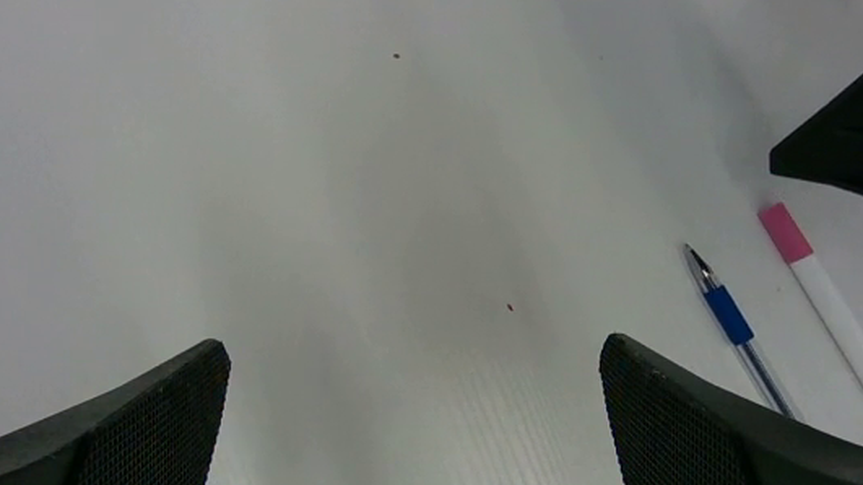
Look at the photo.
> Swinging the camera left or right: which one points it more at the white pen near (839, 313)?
Right.
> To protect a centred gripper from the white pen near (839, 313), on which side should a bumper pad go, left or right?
Right.
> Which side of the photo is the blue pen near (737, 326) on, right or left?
Right.
